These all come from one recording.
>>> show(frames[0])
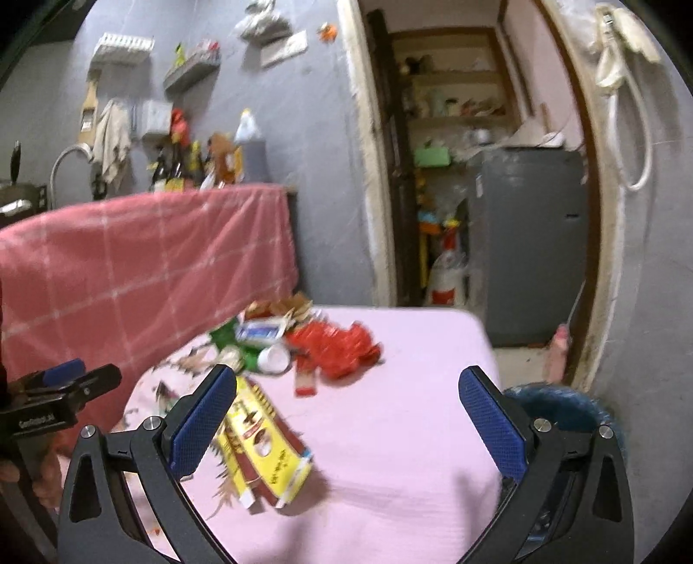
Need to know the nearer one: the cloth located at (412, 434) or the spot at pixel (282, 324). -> The cloth located at (412, 434) is closest.
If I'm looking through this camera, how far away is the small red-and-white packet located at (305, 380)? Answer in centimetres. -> Depth: 27.7 centimeters.
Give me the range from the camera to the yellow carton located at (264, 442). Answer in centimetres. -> Approximately 17.0 centimeters.
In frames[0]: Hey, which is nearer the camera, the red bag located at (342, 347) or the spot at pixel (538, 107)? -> The red bag located at (342, 347) is in front.
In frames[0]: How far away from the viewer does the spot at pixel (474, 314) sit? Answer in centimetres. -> 124.2 centimeters, roughly.
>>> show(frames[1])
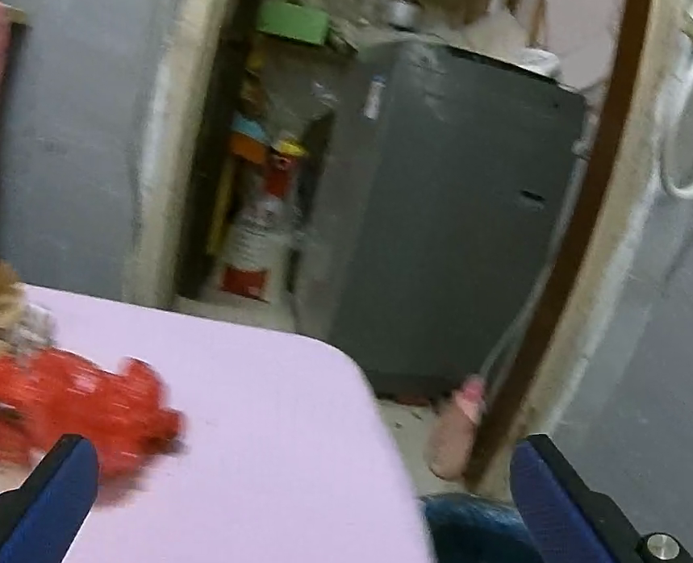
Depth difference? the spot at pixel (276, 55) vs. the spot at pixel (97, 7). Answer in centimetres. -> The spot at pixel (276, 55) is 113.3 centimeters farther back.
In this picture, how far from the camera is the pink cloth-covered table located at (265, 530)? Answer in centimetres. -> 20.8 centimeters or so.
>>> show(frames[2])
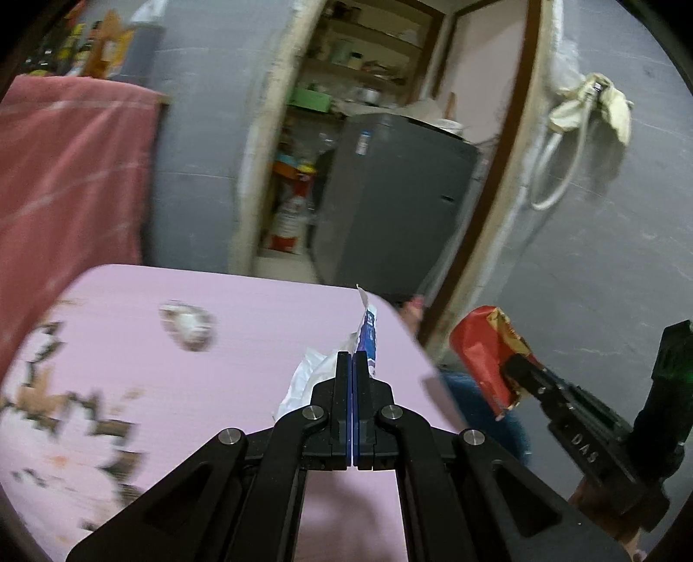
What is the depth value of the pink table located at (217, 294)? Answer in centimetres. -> Its depth is about 28.5 centimeters.
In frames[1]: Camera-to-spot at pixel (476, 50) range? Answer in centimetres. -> 149.9 centimeters.
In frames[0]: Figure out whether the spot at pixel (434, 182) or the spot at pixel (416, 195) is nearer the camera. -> The spot at pixel (416, 195) is closer.
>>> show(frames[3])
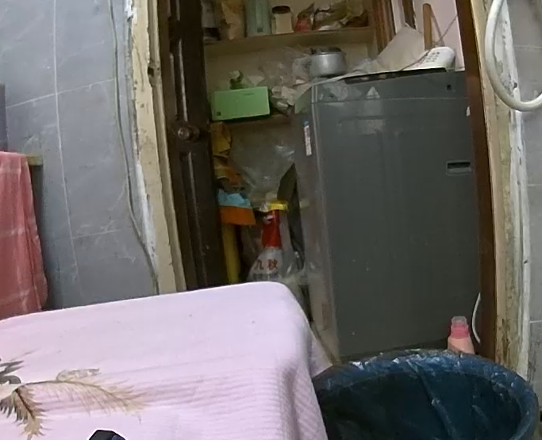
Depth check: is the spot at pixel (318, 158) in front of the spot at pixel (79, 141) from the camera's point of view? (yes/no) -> No.
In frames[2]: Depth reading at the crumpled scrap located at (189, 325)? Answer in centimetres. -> The crumpled scrap located at (189, 325) sits about 19.9 centimeters away.
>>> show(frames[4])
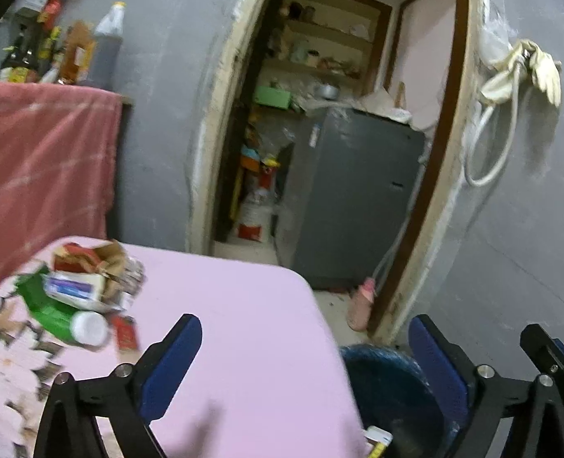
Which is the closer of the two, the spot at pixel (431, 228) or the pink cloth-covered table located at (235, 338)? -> The pink cloth-covered table located at (235, 338), it seems.
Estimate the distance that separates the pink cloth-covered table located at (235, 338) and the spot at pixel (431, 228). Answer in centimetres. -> Best guess: 72.5 centimeters.
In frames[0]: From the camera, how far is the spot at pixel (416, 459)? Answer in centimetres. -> I'd estimate 16.5 centimeters.
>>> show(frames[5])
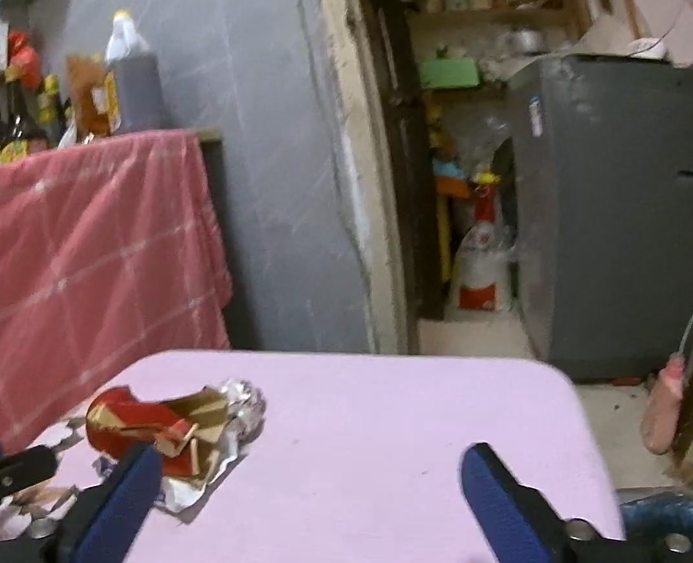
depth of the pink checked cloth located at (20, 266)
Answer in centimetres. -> I'd estimate 28.0 centimeters.
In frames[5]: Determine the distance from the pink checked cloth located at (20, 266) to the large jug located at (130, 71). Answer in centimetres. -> Approximately 33.5 centimeters.
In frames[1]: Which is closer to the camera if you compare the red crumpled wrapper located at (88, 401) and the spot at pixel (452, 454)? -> The red crumpled wrapper located at (88, 401) sits closer.
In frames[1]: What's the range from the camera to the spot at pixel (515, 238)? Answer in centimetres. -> That's 112.6 centimeters.
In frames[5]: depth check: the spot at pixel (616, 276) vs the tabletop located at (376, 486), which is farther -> The spot at pixel (616, 276) is more distant.
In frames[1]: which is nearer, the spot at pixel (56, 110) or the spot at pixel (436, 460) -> The spot at pixel (56, 110) is the nearer one.
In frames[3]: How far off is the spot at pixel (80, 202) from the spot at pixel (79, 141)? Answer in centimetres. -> approx 12.1 centimeters
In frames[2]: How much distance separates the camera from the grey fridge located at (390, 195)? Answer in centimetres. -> About 97.0 centimeters.
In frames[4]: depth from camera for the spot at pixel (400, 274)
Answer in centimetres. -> 83.0 centimeters, roughly.
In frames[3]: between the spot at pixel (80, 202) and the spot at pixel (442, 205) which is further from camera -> The spot at pixel (442, 205) is the farther one.
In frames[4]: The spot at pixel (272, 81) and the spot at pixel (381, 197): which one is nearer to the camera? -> The spot at pixel (381, 197) is closest.
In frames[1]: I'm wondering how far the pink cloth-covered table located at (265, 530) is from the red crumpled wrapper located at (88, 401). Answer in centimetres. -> Around 10.1 centimeters, point to point.
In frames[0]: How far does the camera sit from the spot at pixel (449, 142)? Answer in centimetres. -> Depth: 157.1 centimeters.
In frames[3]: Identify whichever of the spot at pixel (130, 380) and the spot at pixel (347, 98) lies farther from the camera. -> The spot at pixel (347, 98) is the farther one.
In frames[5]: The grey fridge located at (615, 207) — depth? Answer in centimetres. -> I'd say 77.6 centimeters.
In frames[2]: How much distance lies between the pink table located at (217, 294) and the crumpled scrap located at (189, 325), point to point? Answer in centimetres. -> Around 9.1 centimeters.
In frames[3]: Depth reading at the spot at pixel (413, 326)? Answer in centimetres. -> Depth: 132.2 centimeters.
